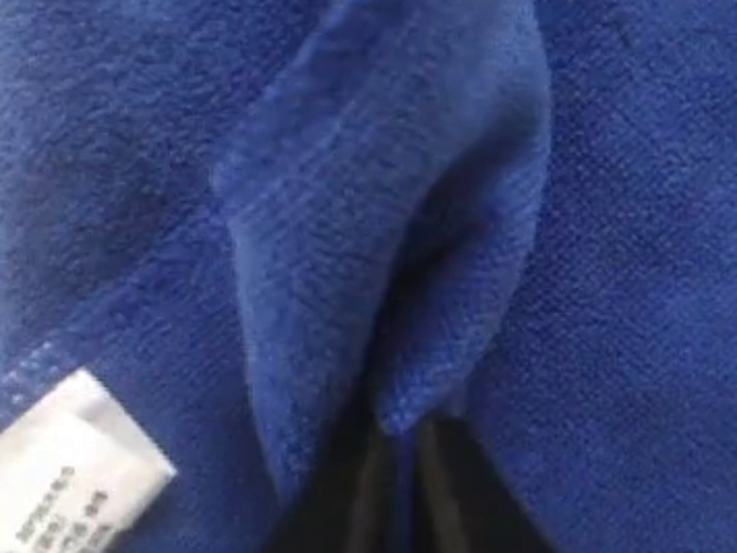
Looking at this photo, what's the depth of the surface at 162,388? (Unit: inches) roughly 5.0 inches
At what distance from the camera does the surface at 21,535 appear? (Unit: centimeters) roughly 12.9 centimeters
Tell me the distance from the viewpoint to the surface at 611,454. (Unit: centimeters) roughly 13.3 centimeters
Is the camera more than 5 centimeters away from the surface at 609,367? yes
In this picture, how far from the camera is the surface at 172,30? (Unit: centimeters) roughly 12.1 centimeters
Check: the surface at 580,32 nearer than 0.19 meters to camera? yes
